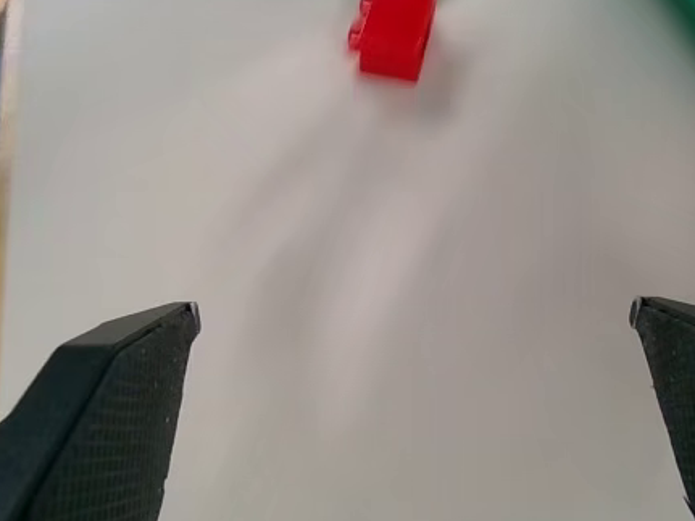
* **the spot at <439, 357>-to-spot at <249, 181> depth gap:** 0.025 m
* **lens-to-spot at <484, 23> distance:** 0.204 m
* **camera depth of the spot at <15, 54>:** 0.200 m
* **the spot at <403, 76> observed depth:** 0.188 m
* **camera-to-spot at <336, 373> distance:** 0.151 m
* **camera range to the spot at <378, 12>:** 0.184 m
* **true distance the spot at <439, 357> to the spot at <378, 12>:** 0.101 m
